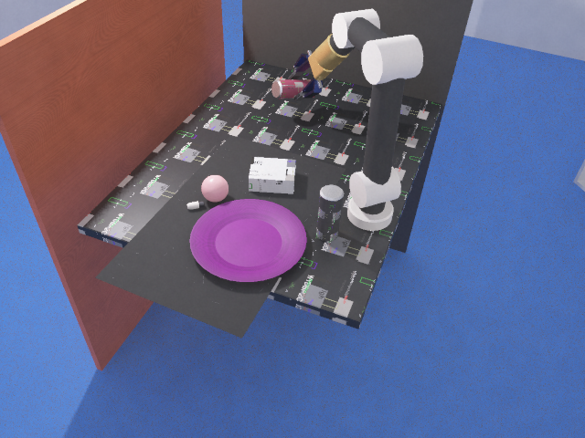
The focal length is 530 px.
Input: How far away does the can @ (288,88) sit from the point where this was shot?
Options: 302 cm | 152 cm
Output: 152 cm
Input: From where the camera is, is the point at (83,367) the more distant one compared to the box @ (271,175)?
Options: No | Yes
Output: Yes
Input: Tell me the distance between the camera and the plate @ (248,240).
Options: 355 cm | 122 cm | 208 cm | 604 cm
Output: 122 cm
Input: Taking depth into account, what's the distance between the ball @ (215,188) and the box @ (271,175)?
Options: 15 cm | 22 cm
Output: 15 cm
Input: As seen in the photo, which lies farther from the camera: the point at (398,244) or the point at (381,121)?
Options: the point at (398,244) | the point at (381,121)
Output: the point at (398,244)
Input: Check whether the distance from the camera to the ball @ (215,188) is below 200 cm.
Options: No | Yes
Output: Yes
